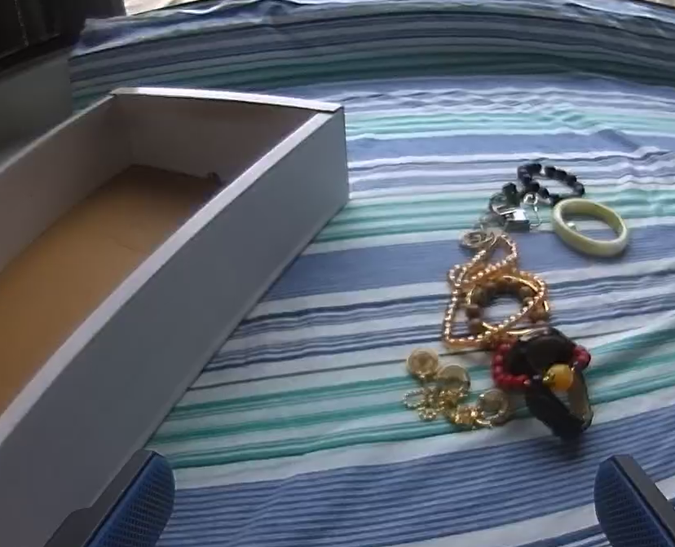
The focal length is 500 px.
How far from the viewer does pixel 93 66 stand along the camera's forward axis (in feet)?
2.332

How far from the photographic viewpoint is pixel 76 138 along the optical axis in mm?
513

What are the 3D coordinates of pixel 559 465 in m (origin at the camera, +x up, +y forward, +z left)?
(-0.116, 0.271, -0.135)

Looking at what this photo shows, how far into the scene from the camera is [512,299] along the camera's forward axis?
37.9 cm

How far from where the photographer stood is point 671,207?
1.524ft

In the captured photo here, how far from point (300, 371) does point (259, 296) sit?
8.1 centimetres

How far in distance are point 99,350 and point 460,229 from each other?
1.054 ft

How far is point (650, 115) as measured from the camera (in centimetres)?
64.1

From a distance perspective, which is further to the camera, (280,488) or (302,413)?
(302,413)

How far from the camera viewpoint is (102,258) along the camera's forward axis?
460mm

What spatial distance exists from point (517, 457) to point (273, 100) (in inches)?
14.35

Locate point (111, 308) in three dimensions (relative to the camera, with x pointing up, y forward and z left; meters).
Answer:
(-0.018, 0.262, 0.127)

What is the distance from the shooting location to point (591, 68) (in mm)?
751

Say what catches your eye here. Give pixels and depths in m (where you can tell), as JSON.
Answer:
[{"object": "long white box", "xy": [125, 330], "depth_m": 0.270}, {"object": "black bead bracelet", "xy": [543, 179]}, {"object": "amber bead", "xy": [562, 377], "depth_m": 0.281}, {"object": "pale green bangle", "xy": [590, 228]}]

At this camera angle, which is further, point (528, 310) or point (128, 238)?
point (128, 238)

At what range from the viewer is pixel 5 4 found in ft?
2.374

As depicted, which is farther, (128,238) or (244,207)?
(128,238)

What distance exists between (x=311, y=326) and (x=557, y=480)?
20.6 centimetres
